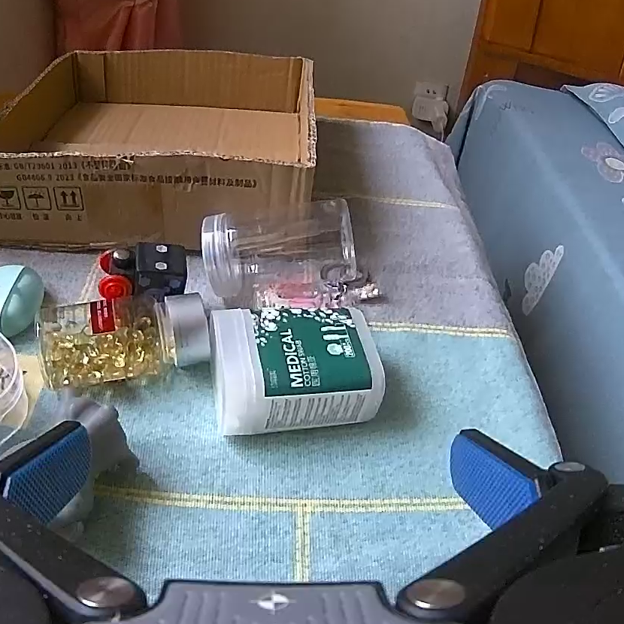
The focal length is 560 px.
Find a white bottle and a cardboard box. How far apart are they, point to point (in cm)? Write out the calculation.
White bottle: at (285, 367), depth ~ 27.0 cm
Cardboard box: at (80, 139), depth ~ 48.4 cm
Difference in the image plane ~ 26.0 cm
Depth difference = 48.4 - 27.0 = 21.4 cm
Straight-line distance = sqrt(difference in the image plane**2 + depth difference**2) = sqrt(26.0**2 + 21.4**2) = 33.7 cm
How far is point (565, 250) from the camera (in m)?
0.730
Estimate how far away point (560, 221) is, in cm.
75.0
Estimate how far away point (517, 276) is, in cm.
86.8
